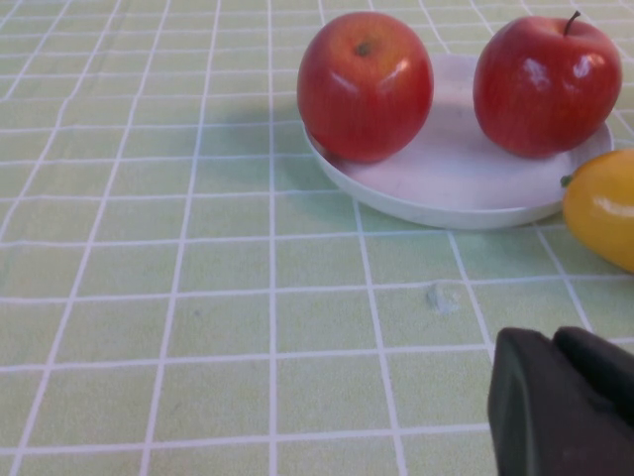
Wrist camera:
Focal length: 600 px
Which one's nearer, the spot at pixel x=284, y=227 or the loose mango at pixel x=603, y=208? loose mango at pixel x=603, y=208
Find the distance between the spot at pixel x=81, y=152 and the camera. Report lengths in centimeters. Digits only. 38.6
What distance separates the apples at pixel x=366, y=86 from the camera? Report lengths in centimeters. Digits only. 31.6
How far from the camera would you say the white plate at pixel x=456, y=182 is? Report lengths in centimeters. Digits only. 35.4
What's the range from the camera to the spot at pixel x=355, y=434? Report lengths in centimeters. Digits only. 23.5
